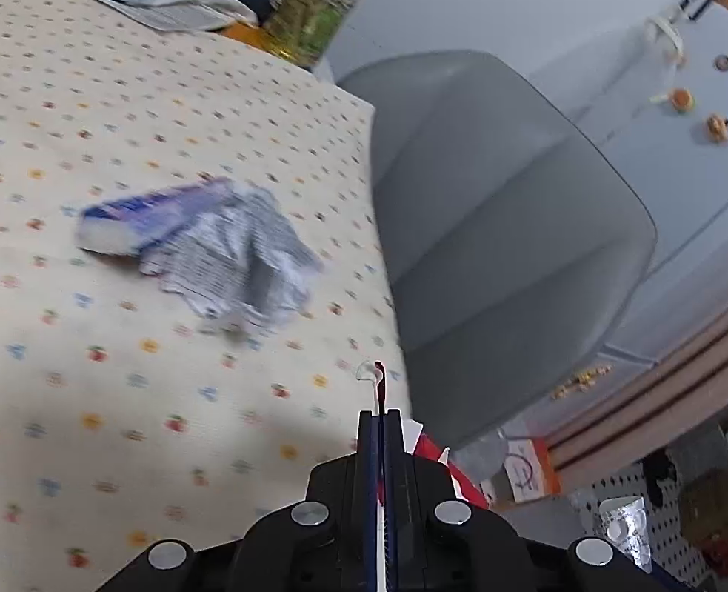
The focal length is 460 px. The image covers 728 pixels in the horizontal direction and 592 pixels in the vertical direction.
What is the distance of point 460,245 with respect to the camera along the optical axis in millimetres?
569

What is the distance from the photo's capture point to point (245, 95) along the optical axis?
37.7 centimetres

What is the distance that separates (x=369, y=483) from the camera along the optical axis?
0.292ft

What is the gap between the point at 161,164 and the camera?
26.5cm

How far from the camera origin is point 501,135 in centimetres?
55.2

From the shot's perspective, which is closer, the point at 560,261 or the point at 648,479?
the point at 560,261

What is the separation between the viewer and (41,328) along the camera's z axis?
15.9cm

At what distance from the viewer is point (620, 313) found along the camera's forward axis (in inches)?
17.10

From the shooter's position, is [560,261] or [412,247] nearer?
[560,261]

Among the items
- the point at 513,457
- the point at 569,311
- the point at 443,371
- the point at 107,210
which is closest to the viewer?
the point at 107,210

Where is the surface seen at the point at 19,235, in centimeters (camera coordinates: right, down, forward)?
(-16.8, -3.1, 17.5)

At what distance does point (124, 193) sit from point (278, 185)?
11.9 cm

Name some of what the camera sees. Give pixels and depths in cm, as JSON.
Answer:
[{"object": "crumpled printed paper wad", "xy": [235, 265], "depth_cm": 19.7}]

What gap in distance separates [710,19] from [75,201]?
4.271 ft

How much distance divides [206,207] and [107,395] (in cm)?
9.3

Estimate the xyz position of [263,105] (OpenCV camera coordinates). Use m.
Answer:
(-0.092, -0.174, 0.384)

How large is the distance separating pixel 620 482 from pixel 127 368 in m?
2.180

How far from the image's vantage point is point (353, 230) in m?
0.343
